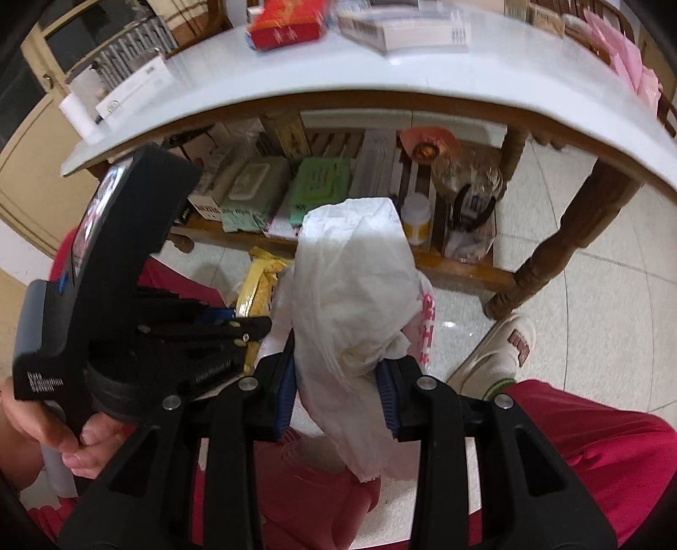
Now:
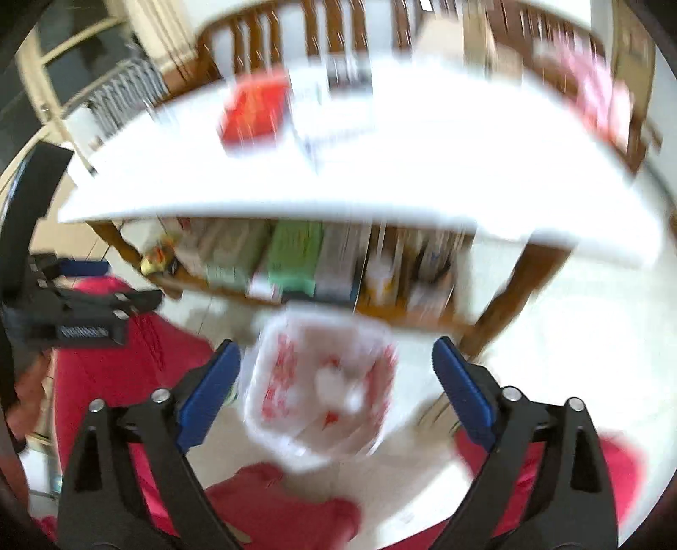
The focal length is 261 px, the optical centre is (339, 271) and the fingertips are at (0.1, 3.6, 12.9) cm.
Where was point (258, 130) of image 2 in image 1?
[297, 22]
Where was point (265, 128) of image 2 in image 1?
[305, 20]
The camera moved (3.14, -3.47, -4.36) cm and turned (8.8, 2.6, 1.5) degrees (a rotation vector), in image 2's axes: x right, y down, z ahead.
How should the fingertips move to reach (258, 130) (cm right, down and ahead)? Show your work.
In image 1: (297, 22)
Lens distortion: too large to triangulate
Estimated depth ~ 19.5 cm
Right of the camera ~ -7.0 cm
Down from the camera ~ -12.2 cm
From the fingertips = (right, down, depth) - fingertips = (-7.0, -12.2, 19.5) - (0.1, 3.6, 12.9) = (-7.1, -15.8, 6.6) cm
Is that point where the fingertips would close? no
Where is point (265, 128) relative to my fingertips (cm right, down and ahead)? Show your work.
In image 1: (305, 20)
Lens distortion: too large to triangulate
Estimated depth ~ 19.4 cm
Right of the camera ~ -6.4 cm
Down from the camera ~ -12.3 cm
From the fingertips = (right, down, depth) - fingertips = (-6.4, -12.3, 19.4) - (0.1, 3.6, 12.9) = (-6.5, -15.9, 6.5) cm
Is that point where the fingertips would close? no
